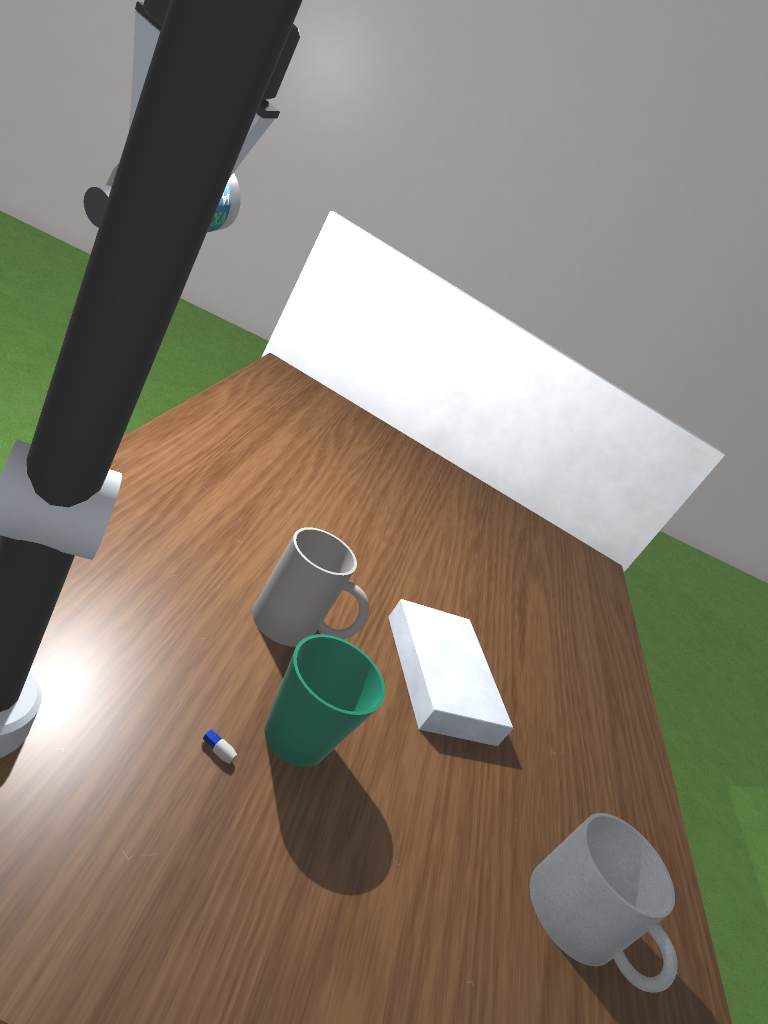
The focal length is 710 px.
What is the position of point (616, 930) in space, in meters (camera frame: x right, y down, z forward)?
(0.181, 0.327, 0.554)

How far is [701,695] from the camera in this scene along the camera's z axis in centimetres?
267.8

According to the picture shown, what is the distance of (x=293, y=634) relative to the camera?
0.696 m

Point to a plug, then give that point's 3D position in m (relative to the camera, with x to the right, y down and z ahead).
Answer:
(220, 747), at (-0.128, 0.184, 0.554)

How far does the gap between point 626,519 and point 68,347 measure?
1172mm

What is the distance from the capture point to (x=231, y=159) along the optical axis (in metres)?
0.276

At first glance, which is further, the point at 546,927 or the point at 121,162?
the point at 546,927

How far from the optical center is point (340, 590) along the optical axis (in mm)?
687

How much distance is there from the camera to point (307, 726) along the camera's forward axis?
55.8 centimetres

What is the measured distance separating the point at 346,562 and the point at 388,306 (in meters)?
0.686

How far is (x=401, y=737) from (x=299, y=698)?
0.553ft

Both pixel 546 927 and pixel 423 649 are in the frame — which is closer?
pixel 546 927

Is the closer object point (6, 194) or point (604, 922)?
point (604, 922)

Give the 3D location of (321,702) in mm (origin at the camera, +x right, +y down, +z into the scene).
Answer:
(-48, 145, 540)

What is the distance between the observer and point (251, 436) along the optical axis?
102.2cm

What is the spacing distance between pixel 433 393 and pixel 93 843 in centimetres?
98.8

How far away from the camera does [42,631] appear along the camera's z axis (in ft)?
1.439

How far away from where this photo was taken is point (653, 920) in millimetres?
548
